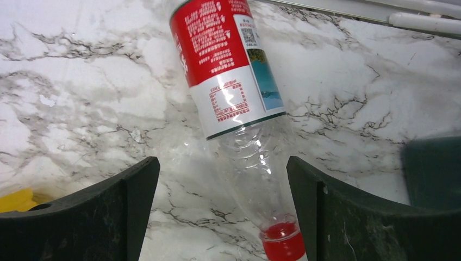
[request] What is the distance that the fingertips are from the red cap (centimeters)? Roughly is fine. Tell me briefly.
[reply] The red cap lies roughly 7 cm from the fingertips.
